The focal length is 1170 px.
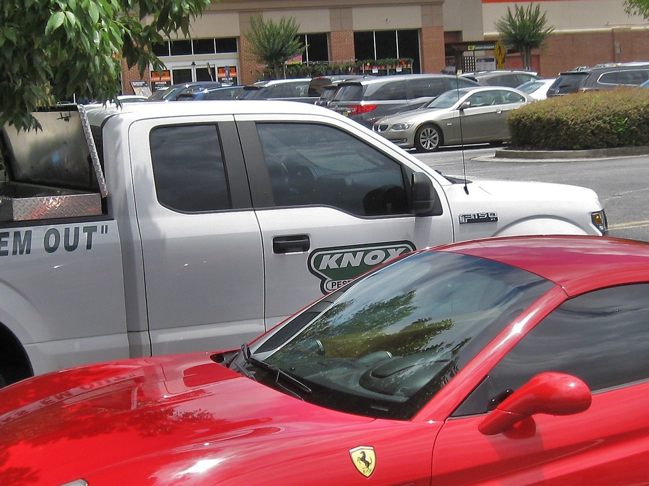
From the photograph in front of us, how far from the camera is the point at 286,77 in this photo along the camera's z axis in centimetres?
4555

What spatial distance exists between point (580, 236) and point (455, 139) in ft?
75.4

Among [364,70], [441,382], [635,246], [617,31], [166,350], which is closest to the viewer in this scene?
[441,382]

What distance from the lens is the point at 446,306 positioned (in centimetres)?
453

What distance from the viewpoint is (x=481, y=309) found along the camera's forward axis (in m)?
4.39

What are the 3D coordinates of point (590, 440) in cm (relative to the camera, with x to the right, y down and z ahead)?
(93, 69, 402)

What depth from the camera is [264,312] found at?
22.1 feet

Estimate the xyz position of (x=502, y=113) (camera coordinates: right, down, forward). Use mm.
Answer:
(4566, -3322, 29843)

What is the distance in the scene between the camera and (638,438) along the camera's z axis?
409cm

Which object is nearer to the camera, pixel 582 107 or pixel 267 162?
pixel 267 162

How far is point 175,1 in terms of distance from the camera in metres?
6.77

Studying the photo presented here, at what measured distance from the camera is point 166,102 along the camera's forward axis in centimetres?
722

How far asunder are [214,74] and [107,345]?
155ft

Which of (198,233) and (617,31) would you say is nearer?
(198,233)

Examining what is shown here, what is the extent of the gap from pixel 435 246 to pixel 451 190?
4.94ft

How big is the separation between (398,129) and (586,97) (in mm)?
4548

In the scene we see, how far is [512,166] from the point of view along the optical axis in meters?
22.6

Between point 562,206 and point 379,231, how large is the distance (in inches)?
54.3

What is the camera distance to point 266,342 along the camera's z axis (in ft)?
16.4

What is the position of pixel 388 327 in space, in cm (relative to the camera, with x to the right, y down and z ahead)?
(25, 33, 458)

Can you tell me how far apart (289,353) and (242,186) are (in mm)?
2253

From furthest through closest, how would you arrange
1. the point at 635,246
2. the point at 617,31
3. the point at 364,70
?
the point at 617,31
the point at 364,70
the point at 635,246

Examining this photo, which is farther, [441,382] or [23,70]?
[23,70]
